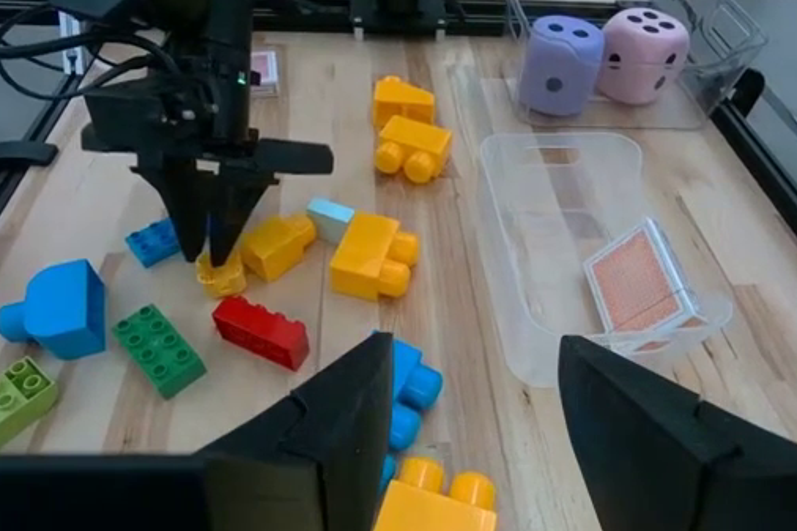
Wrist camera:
Question: How much lateral travel brings the tool tip in line with the yellow brick at <274, 246>? A rough figure will do.
Answer: left by 5 in

Question: Where does the blue brick at <57, 319> sit laterally compared with the fingertips? A rough figure will do.
Answer: left by 10 in

Question: How far forward of the tool tip is the blue brick at <57, 319>, along the tool axis? A rough figure will do.
Answer: about 8 in

Question: How far must I push the gripper forward so the fingertips line up with the yellow brick at <274, 246>? A rough figure will do.
Answer: about 11 in

